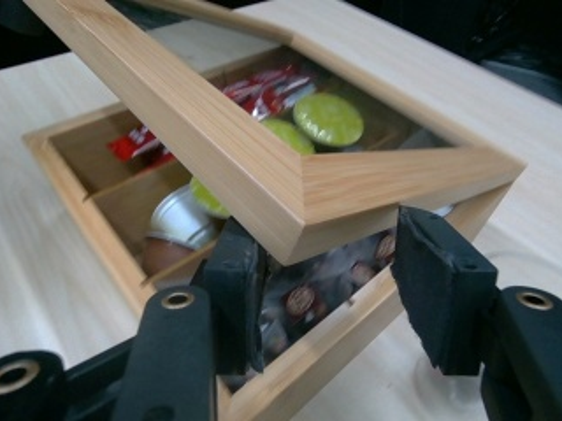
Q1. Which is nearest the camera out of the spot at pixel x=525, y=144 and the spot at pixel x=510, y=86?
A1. The spot at pixel x=525, y=144.

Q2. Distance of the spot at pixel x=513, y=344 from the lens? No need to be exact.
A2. 6 cm.

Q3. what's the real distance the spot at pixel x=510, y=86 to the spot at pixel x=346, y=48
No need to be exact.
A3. 22 cm.

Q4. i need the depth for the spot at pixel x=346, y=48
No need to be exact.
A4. 51 cm.

